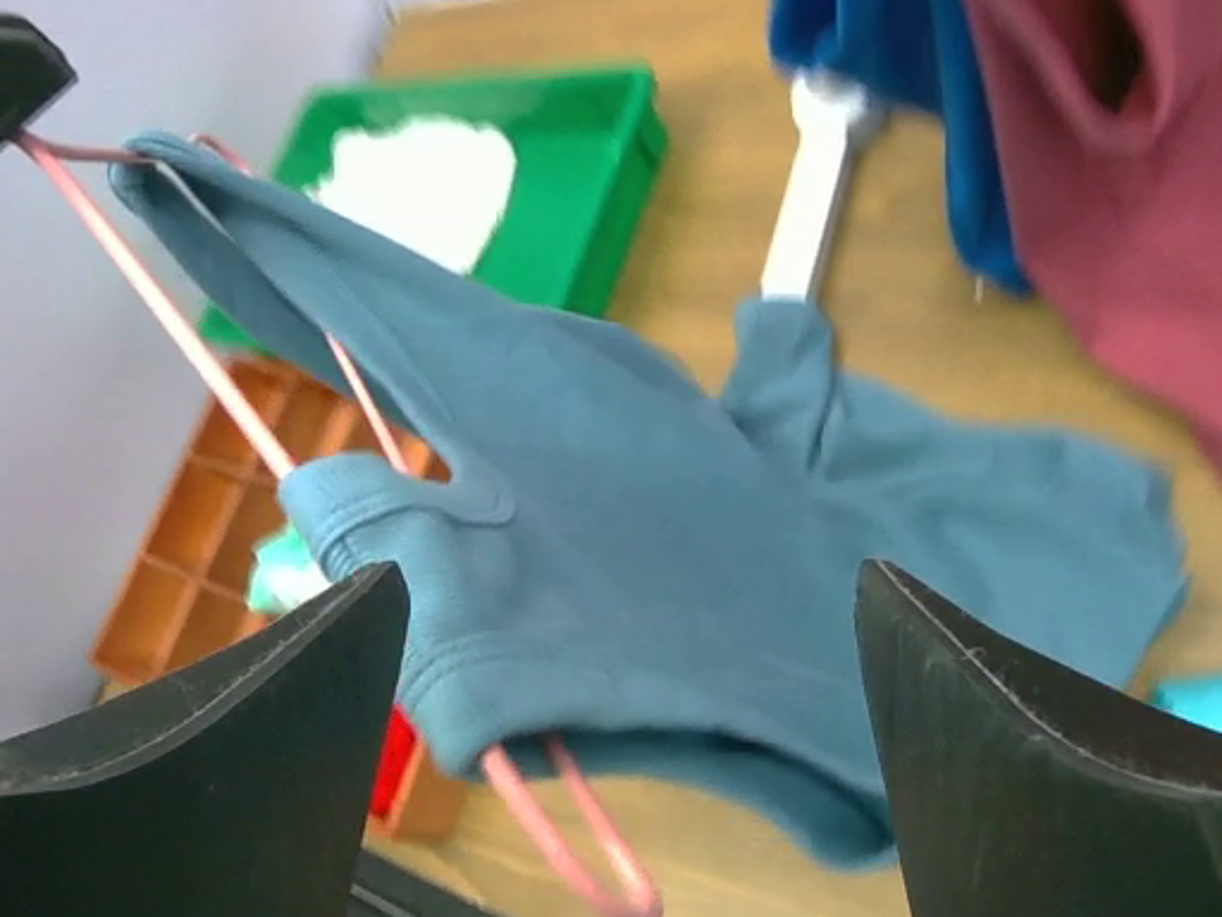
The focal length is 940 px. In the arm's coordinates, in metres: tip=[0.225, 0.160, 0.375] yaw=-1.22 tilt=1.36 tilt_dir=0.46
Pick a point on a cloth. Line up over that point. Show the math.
Cloth: at (1201, 51)
Where the gripper would land: (999, 808)
Gap right in the picture ~ 0.144 m
Gap up in the picture ~ 0.250 m
Picture right, in the arm's axes = (cos(yaw), sin(yaw)) = (cos(-1.22), sin(-1.22)) = (0.344, -0.939)
Picture up, in the arm's axes = (-sin(yaw), cos(yaw)) = (0.939, 0.344)
Move = gap right * picture right + gap up * picture up = 0.144 * (0.344, -0.939) + 0.250 * (0.939, 0.344) = (0.284, -0.049) m
Goal = tip + move = (0.225, 0.160) + (0.284, -0.049) = (0.509, 0.111) m
Distance to move = sqrt(0.284**2 + (-0.049)**2) = 0.288 m
Lined up before moving (within 0.02 m)? 0.288 >= 0.02, so no
